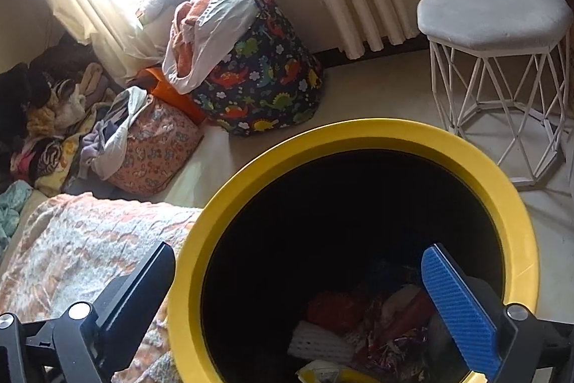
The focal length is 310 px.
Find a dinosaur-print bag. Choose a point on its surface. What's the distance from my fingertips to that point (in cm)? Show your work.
Where the fingertips would meet: pixel (301, 246), depth ≈ 12.9 cm
Dinosaur-print bag: pixel (265, 84), depth ≈ 109.4 cm
Forward = object depth - fingertip depth = 109.4 - 12.9 = 96.5 cm
Right of the fingertips ≈ -12.1 cm
Down from the fingertips ≈ -31.6 cm
Total distance = √(forward² + right² + down²) = √(96.5² + (-12.1)² + (-31.6)²) = 102.3 cm
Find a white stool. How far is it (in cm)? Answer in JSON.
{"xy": [489, 18], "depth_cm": 43.8}
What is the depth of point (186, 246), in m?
0.248
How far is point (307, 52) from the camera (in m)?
1.242
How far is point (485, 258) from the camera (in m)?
0.186
